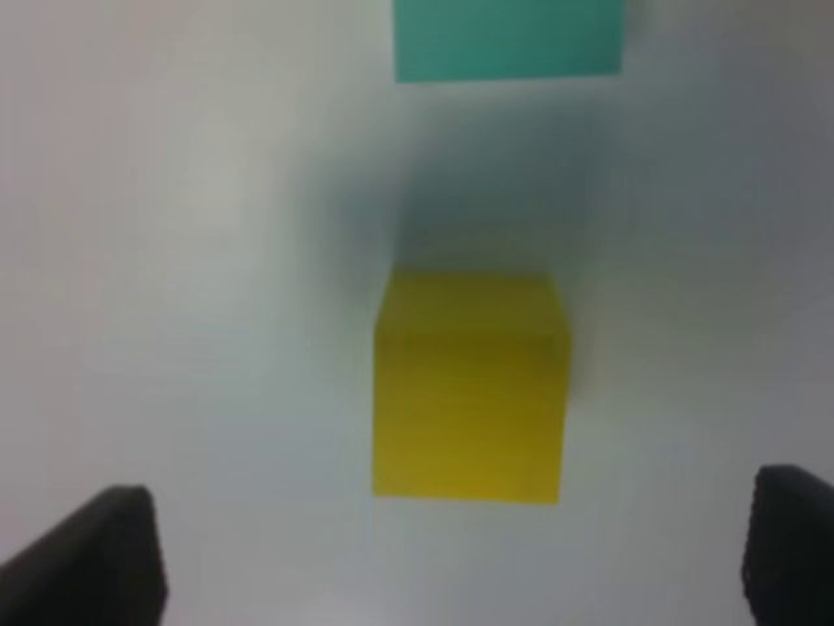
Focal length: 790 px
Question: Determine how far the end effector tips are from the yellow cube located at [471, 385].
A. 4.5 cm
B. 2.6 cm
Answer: A. 4.5 cm

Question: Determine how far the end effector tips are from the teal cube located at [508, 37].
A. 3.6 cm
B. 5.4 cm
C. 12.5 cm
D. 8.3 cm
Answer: D. 8.3 cm

